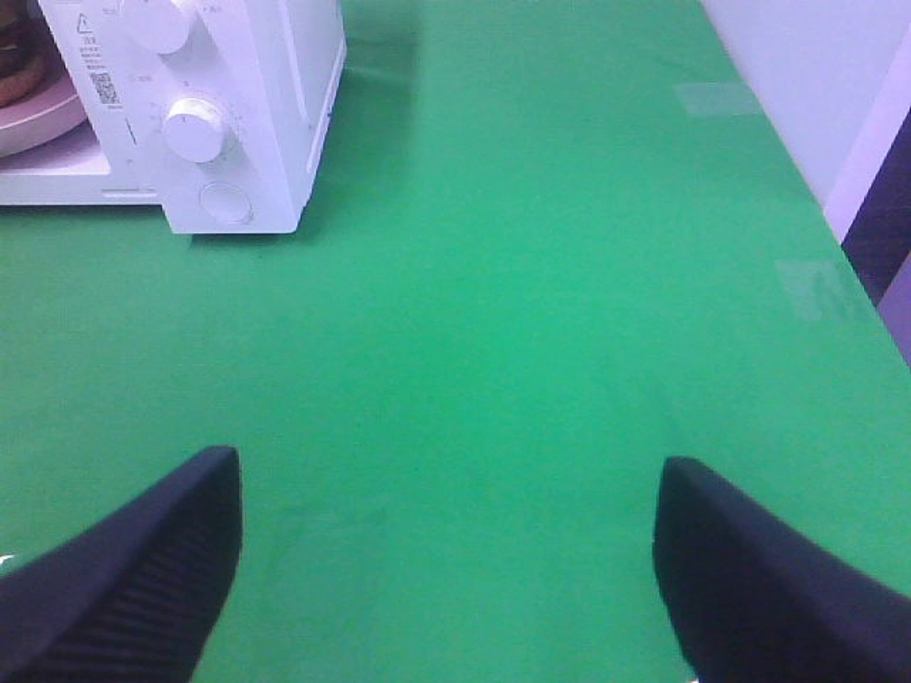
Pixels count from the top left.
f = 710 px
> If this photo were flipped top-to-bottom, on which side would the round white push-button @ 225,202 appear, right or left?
left
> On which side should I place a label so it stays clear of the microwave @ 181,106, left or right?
right
